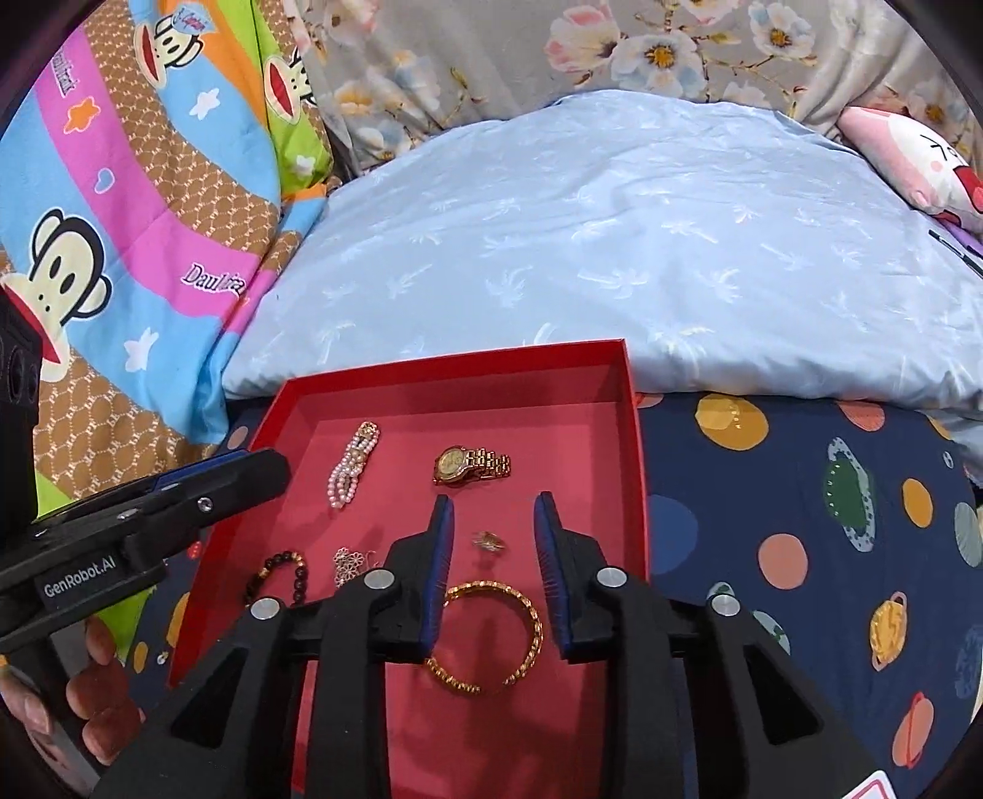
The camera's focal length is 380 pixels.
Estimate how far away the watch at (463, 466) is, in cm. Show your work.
Physical size: about 4.4 cm
Edges: (434, 466), (510, 466)
Size in pixels = 510 - 434 = 76 px
Distance from the camera = focal length * physical size / size in pixels = 380 * 4.4 / 76 = 22.0 cm
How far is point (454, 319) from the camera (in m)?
0.266
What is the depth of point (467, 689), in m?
0.138
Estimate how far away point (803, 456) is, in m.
0.165
